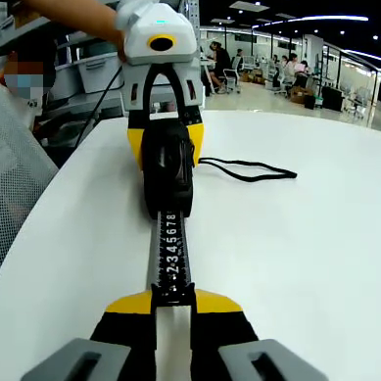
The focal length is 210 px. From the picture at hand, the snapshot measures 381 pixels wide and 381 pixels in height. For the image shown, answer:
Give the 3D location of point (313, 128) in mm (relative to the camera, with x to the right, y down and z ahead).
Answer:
(322, -159, 451)

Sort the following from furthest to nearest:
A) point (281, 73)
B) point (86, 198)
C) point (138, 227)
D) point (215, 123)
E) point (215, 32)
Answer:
1. point (215, 32)
2. point (281, 73)
3. point (215, 123)
4. point (86, 198)
5. point (138, 227)

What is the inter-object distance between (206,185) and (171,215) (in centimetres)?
8.5

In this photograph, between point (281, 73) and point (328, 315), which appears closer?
point (328, 315)

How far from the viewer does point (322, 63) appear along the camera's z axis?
11.548ft

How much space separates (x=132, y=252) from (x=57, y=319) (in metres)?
0.093

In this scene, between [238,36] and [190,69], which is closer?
[190,69]

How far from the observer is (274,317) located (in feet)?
0.410

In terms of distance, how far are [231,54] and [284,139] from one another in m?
6.121

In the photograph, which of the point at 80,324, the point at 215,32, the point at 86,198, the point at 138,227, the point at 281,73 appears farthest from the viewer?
the point at 215,32

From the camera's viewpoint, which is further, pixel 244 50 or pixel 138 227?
pixel 244 50

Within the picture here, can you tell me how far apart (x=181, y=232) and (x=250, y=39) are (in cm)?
668.6

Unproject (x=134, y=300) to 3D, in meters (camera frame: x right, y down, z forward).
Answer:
(-0.026, 0.054, 0.087)

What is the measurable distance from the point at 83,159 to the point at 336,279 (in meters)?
0.393

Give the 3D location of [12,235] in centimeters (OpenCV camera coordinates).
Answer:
(-24.7, 6.3, 20.4)

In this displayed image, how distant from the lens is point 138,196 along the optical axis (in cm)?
24.0

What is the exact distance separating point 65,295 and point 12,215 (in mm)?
175

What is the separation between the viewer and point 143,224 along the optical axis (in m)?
0.204

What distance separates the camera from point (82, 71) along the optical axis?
977mm

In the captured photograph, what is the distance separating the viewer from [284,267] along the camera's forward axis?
16.1cm

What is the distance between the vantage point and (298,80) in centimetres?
387.1

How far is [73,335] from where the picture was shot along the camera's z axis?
0.108m

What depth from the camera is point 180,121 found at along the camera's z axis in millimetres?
212
